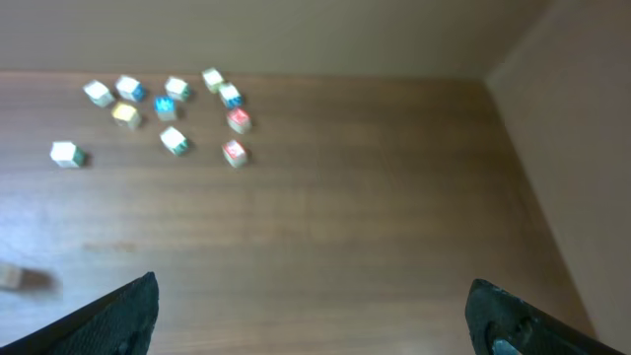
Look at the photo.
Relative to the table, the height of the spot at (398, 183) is 0.0 cm.
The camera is 54.8 cm above the table.
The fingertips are 44.9 cm off the table.
